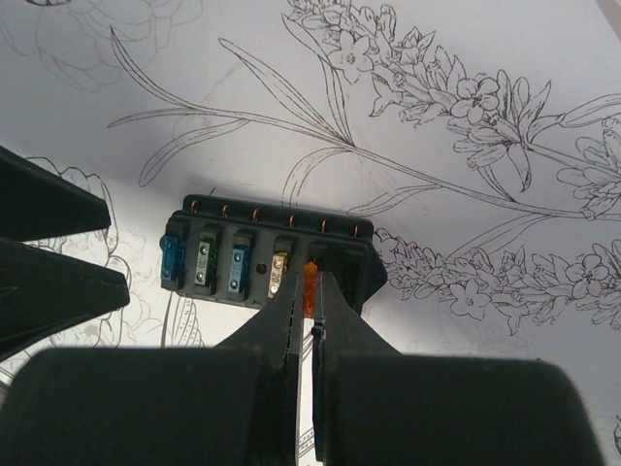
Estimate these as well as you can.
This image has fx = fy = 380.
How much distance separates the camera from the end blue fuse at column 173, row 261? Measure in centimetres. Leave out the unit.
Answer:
16.8
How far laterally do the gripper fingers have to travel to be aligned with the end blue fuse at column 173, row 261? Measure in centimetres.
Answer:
left: 5.6
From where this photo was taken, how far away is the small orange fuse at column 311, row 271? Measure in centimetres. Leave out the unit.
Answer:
14.3
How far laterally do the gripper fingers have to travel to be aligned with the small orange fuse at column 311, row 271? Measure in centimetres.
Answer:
right: 0.5
